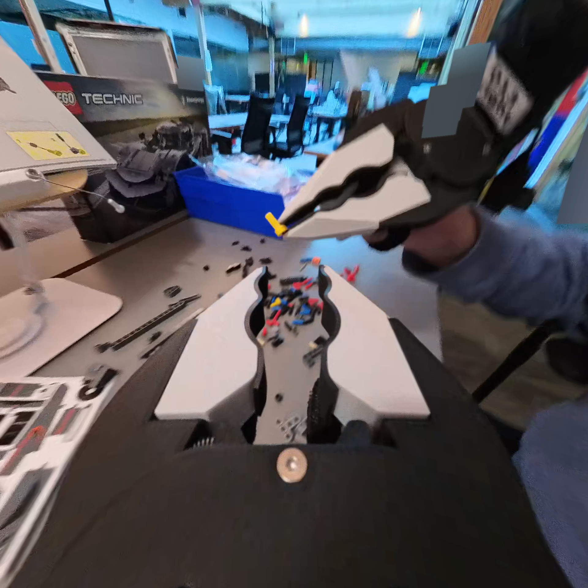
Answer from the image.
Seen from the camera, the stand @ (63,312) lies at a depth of 13.4 inches.
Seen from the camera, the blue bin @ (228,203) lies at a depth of 21.6 inches.
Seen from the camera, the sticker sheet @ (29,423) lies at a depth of 9.1 inches.
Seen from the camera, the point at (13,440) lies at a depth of 8.6 inches.
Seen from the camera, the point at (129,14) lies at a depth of 196.8 inches.
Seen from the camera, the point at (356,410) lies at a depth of 2.6 inches.
